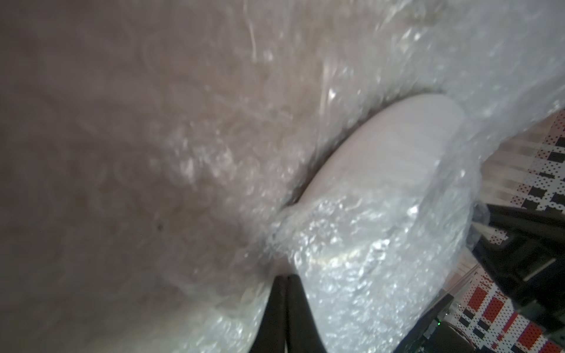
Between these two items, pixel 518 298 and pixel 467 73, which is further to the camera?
pixel 518 298

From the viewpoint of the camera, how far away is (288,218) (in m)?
0.093

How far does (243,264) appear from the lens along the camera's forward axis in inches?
3.66

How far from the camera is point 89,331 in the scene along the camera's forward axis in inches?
2.66

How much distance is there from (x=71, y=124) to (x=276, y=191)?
0.212ft

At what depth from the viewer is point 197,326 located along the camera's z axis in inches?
3.62

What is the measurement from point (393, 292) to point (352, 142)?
4.87 inches

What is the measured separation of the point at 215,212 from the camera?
0.248 feet

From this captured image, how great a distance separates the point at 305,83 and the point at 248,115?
0.079 ft

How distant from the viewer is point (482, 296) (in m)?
0.548

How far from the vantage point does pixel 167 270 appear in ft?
0.245

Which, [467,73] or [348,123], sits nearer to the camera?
[348,123]

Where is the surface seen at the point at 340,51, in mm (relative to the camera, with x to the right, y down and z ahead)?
(21, -43, 74)

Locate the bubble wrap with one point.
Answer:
(367, 259)

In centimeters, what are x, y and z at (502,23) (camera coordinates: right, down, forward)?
(13.6, -8.8, 12.3)

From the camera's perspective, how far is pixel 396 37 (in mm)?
85

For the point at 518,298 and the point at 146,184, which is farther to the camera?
the point at 518,298
